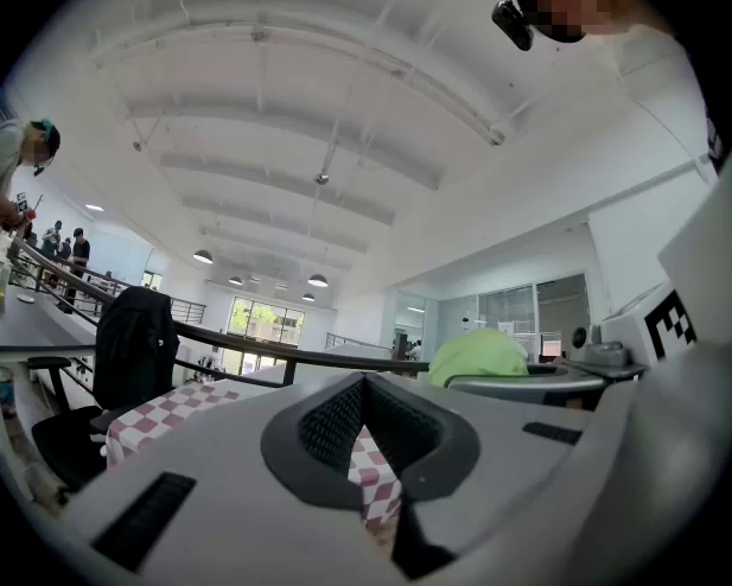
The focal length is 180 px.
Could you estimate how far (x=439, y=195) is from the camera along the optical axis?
2.455 metres

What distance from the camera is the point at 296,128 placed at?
1.730 m

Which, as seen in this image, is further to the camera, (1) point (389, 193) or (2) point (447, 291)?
(2) point (447, 291)

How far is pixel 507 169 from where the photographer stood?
4.530 ft

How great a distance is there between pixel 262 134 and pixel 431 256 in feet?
10.424

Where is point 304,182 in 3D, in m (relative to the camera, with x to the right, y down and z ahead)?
(-1.187, -2.140, 3.000)

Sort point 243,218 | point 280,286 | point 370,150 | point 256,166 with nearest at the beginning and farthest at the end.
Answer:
1. point 370,150
2. point 256,166
3. point 243,218
4. point 280,286

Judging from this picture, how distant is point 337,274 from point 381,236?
264.3 cm

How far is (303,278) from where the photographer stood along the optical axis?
250.92 inches

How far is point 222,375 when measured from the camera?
81.2 cm

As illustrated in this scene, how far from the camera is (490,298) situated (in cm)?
330.4

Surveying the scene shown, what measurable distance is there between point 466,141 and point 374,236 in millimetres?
2972

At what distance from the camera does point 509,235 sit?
1383mm

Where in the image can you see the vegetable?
(477, 357)

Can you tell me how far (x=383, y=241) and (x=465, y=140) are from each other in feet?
8.417

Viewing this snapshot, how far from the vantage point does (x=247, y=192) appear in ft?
10.328

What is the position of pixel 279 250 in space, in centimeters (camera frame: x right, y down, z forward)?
(-265.4, -128.4, 507.0)

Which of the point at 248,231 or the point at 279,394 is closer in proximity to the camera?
the point at 279,394
